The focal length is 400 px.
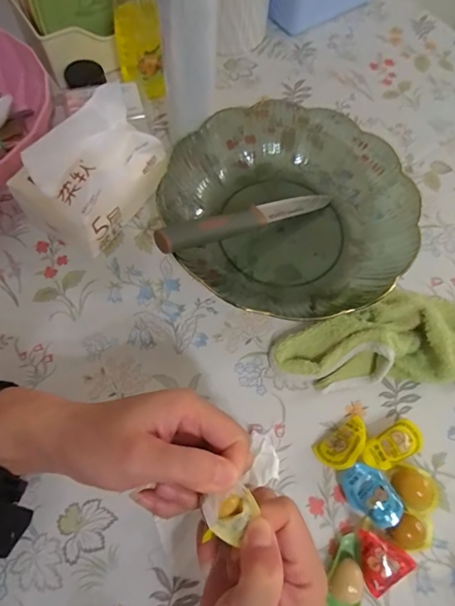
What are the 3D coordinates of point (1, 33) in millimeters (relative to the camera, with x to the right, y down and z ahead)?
(-245, -291, 433)

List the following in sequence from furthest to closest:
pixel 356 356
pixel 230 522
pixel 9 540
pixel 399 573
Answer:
pixel 356 356, pixel 399 573, pixel 9 540, pixel 230 522

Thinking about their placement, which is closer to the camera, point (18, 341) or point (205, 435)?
point (205, 435)

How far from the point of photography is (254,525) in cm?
21.3

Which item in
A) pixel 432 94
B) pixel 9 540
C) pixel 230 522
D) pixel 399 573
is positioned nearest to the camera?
pixel 230 522

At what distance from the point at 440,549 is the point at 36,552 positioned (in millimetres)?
310

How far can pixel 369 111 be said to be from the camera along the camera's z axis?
0.507 metres

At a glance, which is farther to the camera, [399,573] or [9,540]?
[399,573]

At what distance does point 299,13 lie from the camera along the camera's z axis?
52.7 centimetres

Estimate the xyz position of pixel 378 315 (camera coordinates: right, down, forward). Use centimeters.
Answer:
(13.5, 1.1, 35.9)

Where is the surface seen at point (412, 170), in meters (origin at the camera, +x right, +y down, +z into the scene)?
(0.217, -0.156, 0.471)

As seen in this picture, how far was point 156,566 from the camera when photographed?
0.299m

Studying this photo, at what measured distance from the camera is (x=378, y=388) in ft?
1.187

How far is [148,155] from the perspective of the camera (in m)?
0.395

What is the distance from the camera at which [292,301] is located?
1.274ft

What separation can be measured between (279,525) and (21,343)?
0.886ft

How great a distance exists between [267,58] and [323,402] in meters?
0.452

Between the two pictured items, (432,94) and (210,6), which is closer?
(210,6)

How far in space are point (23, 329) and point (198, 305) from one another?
0.162m

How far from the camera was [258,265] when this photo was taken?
1.344 feet

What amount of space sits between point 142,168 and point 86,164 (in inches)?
2.20

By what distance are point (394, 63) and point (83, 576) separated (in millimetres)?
669

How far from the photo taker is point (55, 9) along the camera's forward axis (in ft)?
1.436
